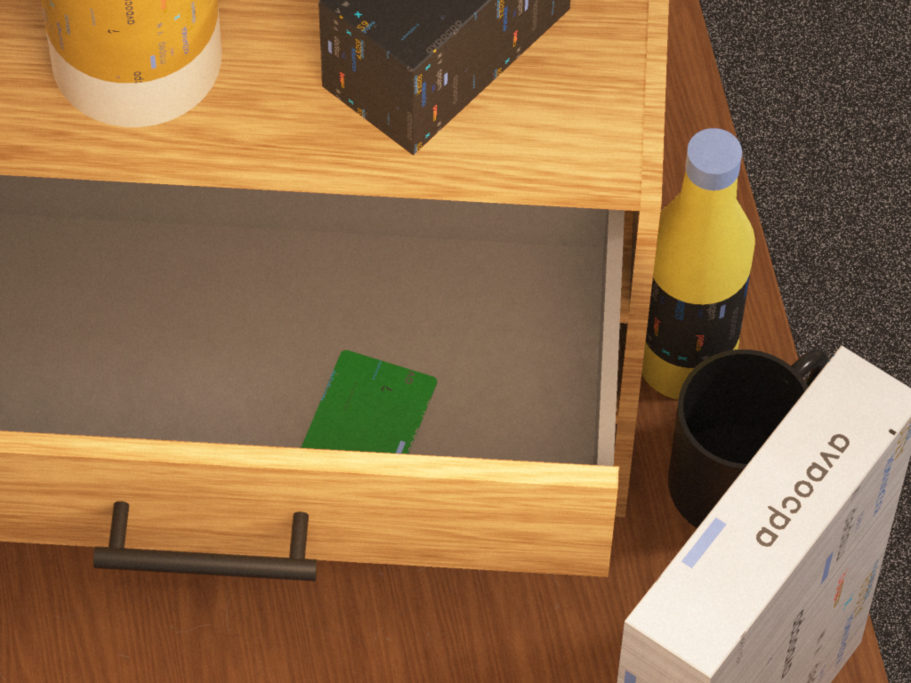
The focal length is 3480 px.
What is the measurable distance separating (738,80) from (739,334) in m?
0.969

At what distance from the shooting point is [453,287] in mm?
1860

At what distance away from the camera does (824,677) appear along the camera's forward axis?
77.90 inches

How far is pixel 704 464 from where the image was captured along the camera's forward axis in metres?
1.991

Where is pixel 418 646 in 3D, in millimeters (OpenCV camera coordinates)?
(-21, 177, 2020)

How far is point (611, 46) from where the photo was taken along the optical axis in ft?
5.918

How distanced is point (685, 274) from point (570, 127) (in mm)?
226

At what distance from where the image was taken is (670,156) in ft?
7.182

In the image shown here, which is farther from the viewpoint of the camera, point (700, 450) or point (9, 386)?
point (700, 450)

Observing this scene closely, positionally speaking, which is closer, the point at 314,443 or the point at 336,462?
the point at 336,462

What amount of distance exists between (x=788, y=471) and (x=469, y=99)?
9.87 inches

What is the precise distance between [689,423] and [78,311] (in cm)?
40.4

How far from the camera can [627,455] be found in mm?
1995

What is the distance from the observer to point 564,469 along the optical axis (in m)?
1.695

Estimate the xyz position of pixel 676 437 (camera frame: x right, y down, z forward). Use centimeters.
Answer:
(12.8, 5.5, 201.4)

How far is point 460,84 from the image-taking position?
5.772 ft

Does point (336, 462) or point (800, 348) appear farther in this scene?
point (800, 348)
